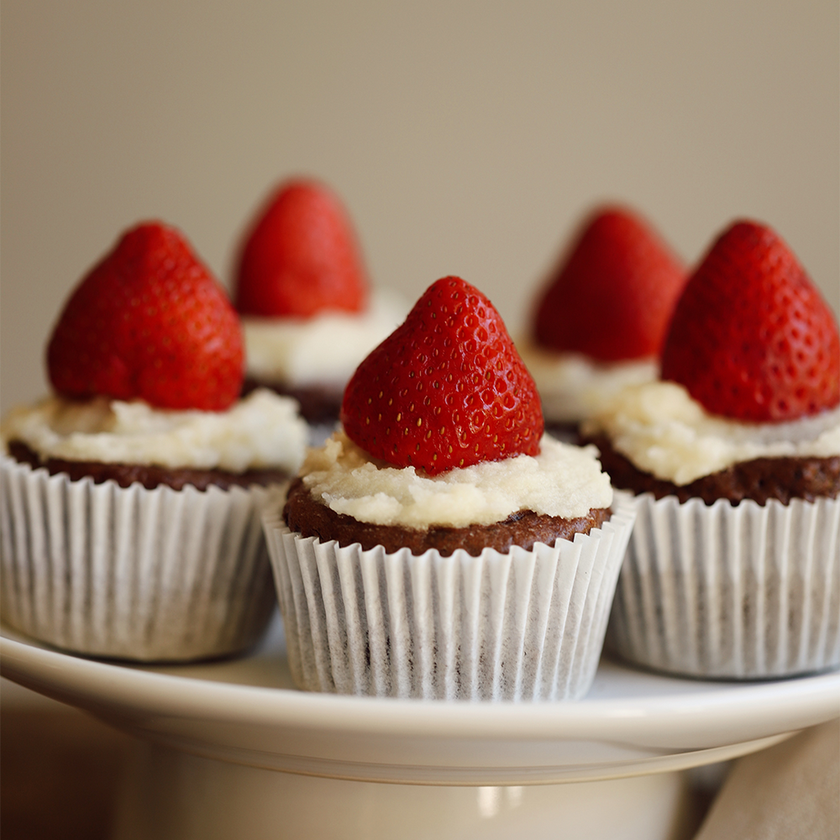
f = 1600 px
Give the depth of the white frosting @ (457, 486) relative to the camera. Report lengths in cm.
Approximately 29.4 cm.
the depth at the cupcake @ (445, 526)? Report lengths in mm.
Approximately 295 mm.
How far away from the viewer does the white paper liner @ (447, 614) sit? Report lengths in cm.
Approximately 29.8 cm.
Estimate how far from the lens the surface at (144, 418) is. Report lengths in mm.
Approximately 343 mm.
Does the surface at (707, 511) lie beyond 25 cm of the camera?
Yes.
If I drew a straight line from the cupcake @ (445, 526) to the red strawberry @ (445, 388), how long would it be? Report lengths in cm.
Approximately 2.6 cm.
